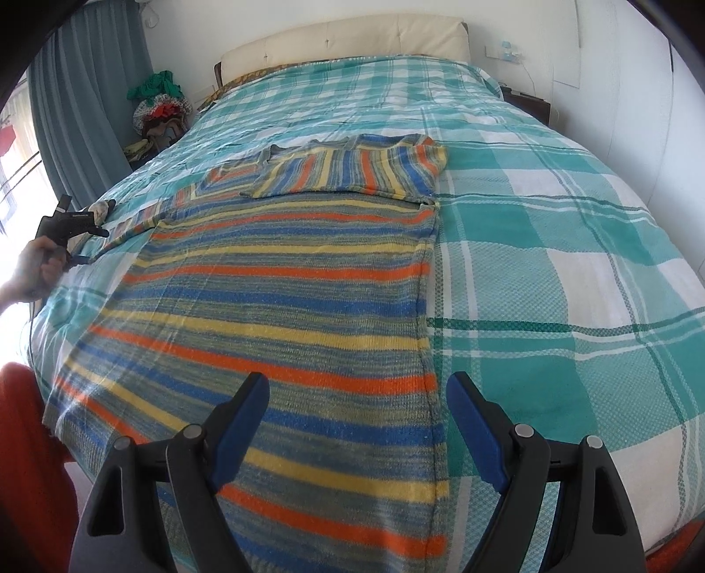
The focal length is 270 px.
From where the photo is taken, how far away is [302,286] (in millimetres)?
193

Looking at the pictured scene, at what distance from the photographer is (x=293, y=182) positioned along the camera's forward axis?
314mm

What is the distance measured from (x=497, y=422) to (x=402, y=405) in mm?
62

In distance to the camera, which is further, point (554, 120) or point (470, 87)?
point (554, 120)

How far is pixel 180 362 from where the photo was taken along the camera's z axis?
161mm

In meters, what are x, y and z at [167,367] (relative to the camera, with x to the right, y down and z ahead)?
(-0.137, 0.046, 0.160)

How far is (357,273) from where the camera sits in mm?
193

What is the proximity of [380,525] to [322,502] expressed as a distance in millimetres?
30

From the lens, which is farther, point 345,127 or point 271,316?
point 345,127

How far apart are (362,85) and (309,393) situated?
136.4 cm

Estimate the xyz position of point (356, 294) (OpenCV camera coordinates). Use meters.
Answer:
(0.000, -0.006, 0.181)

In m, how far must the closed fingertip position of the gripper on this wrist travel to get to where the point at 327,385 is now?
0.023

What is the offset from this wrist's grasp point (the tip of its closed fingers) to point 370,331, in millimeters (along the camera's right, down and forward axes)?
(7, -20, 32)

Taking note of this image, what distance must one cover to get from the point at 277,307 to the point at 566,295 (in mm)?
212

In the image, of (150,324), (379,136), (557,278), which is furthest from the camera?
(379,136)

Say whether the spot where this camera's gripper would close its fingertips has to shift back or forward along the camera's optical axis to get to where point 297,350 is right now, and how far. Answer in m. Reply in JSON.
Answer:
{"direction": "forward", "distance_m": 0.031}

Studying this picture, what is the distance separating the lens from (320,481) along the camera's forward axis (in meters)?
0.110

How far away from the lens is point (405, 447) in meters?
0.116

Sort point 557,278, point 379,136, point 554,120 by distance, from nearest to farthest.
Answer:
1. point 557,278
2. point 379,136
3. point 554,120

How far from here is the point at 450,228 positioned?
0.718ft

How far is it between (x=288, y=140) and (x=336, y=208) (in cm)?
32.9

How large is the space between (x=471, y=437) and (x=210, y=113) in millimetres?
1852

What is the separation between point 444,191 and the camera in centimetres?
26.4

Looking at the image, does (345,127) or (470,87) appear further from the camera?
(470,87)

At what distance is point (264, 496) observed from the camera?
106 mm

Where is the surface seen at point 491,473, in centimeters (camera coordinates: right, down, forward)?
(4.0, 5.0, 6.2)

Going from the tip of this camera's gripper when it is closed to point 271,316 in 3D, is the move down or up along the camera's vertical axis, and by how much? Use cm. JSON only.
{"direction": "up", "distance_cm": 2.8}
